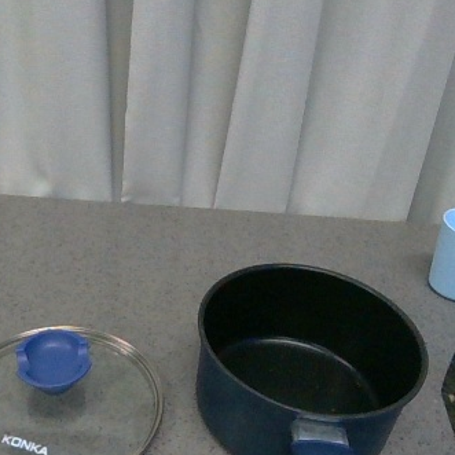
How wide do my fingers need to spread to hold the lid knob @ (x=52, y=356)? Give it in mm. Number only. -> 52
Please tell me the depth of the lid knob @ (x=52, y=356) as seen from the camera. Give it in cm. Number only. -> 41.9
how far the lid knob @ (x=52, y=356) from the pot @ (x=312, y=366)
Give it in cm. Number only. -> 23.0
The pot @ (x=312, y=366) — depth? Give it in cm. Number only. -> 48.9
